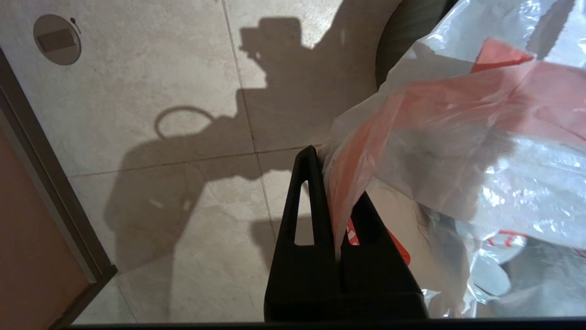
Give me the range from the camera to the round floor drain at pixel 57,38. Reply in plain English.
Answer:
The round floor drain at pixel 57,38 sits 372 millimeters from the camera.
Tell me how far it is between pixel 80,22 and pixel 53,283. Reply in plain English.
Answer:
The Euclidean distance from pixel 80,22 to pixel 53,283 measures 354 millimeters.
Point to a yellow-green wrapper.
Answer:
I can't find the yellow-green wrapper in this picture.
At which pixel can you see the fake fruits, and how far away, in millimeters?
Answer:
I'd need a view that shows the fake fruits, and this one doesn't.
